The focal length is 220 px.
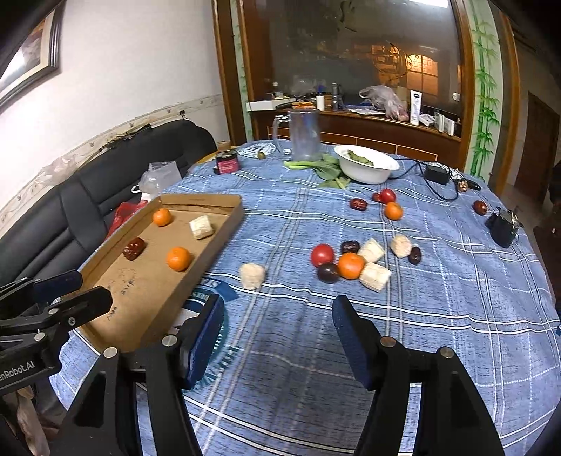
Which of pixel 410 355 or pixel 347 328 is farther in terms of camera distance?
pixel 347 328

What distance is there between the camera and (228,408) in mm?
143

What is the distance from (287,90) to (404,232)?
1.31 metres

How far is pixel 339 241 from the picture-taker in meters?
0.30

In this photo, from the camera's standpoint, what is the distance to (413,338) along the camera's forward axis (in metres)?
0.17

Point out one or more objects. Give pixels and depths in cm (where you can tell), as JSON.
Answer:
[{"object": "dark jar", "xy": [226, 161], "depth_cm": 50.1}, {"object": "tomato", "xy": [323, 254], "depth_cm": 25.3}, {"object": "glass mug", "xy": [304, 134]}, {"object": "small black box", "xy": [501, 226]}, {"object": "red date", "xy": [133, 248], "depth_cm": 29.4}, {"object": "shallow cardboard tray", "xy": [147, 298], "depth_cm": 23.9}]

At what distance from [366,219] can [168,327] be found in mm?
324

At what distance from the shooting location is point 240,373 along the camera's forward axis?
0.558ft

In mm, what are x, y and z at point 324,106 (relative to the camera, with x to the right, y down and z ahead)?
(246, -705, 940)

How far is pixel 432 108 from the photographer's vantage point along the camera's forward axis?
69.3 cm

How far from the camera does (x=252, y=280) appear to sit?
24.0 cm

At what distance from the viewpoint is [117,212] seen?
2.053ft

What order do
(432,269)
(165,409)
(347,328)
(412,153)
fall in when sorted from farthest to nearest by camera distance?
1. (412,153)
2. (432,269)
3. (347,328)
4. (165,409)

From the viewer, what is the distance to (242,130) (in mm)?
1482

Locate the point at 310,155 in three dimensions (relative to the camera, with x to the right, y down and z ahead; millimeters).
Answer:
(82, -217, 503)

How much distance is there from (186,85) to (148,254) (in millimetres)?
1534

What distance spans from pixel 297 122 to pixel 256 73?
100.7 cm

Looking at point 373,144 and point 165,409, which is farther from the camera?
point 373,144
